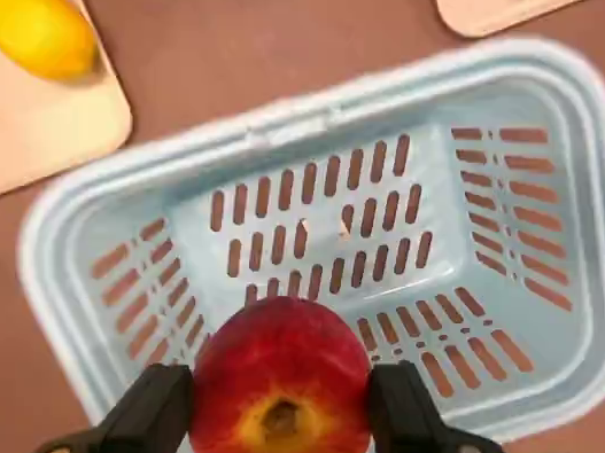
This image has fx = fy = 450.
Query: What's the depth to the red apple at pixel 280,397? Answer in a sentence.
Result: Its depth is about 12.6 centimeters.
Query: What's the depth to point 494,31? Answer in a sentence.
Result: Its depth is about 37.7 centimeters.
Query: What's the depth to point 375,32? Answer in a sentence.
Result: Its depth is about 37.8 centimeters.
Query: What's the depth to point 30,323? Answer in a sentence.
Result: Its depth is about 42.6 centimeters.
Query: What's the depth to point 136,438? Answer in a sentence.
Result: Its depth is about 9.7 centimeters.
